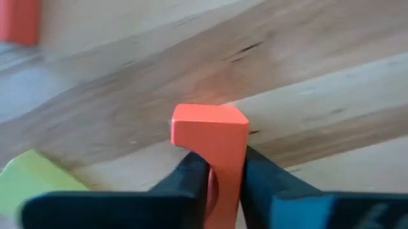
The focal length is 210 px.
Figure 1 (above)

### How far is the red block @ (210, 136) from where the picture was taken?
Roughly 79mm from the viewpoint.

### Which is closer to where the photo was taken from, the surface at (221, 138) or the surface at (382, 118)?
Pretty sure it's the surface at (221, 138).

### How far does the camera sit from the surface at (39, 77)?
It's 101mm away.

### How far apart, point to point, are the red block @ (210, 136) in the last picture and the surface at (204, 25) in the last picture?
Roughly 53mm.

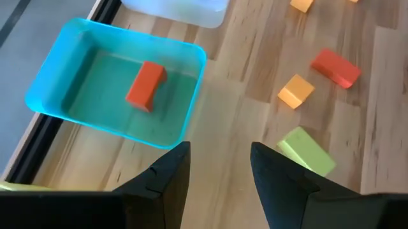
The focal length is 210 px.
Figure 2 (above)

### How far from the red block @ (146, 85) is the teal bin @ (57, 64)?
That's roughly 112mm.

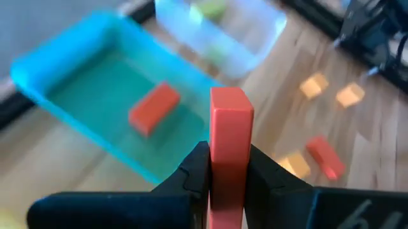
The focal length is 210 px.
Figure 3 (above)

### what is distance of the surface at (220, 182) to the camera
About 82mm from the camera.

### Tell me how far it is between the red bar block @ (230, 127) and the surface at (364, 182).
They're about 375mm apart.

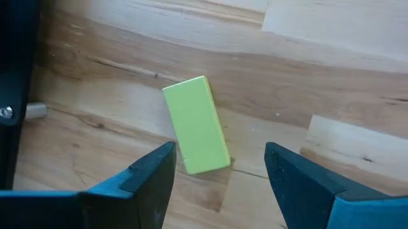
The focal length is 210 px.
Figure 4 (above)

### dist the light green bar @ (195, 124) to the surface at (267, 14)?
Approximately 86mm.

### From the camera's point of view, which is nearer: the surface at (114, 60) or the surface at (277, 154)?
Pretty sure it's the surface at (277, 154).

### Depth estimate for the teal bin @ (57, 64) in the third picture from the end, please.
It's about 256mm away.

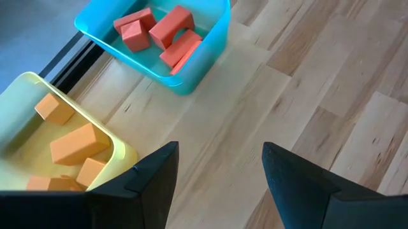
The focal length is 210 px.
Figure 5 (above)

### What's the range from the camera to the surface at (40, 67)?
It's 1575mm away.

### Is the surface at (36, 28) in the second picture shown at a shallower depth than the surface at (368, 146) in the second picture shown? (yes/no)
no

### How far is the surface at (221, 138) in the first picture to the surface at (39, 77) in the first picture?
Approximately 95mm.

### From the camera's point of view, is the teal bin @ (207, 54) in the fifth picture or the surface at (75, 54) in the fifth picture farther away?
The surface at (75, 54) in the fifth picture, by depth.

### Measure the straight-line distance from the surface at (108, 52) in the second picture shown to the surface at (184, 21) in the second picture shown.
Around 128mm, point to point.

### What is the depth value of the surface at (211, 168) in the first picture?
The surface at (211, 168) in the first picture sits about 83mm away.

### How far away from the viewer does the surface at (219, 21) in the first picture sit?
It's 95mm away.

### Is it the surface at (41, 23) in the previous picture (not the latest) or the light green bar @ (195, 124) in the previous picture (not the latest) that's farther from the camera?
The surface at (41, 23) in the previous picture (not the latest), it's more distant.

